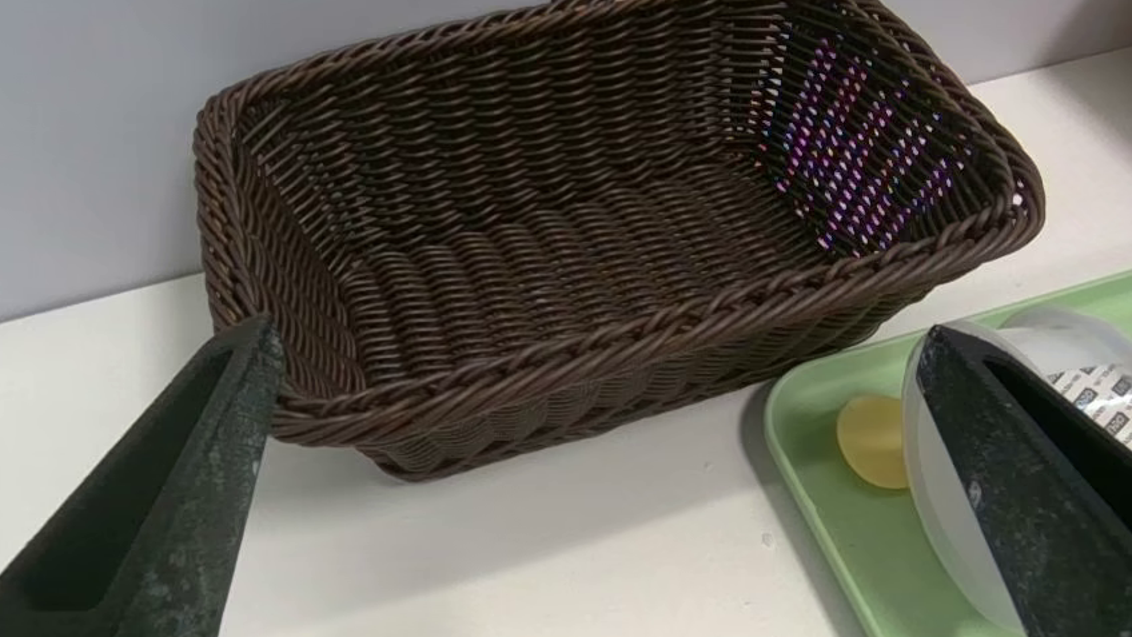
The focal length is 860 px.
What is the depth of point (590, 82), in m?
0.413
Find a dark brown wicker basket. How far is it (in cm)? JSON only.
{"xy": [602, 221], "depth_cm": 44.0}
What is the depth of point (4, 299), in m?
0.438
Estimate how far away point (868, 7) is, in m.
0.372
